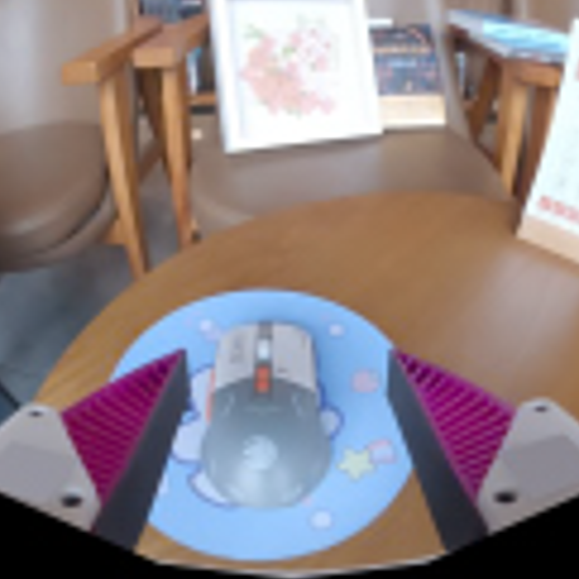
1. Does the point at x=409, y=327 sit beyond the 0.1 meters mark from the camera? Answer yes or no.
Yes
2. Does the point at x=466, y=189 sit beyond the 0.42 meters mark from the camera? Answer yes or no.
Yes
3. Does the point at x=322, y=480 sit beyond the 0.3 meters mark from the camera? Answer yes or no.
No
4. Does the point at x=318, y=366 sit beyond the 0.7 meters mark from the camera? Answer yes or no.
No
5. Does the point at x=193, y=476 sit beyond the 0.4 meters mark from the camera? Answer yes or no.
No
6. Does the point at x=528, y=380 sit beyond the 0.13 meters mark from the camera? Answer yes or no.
Yes
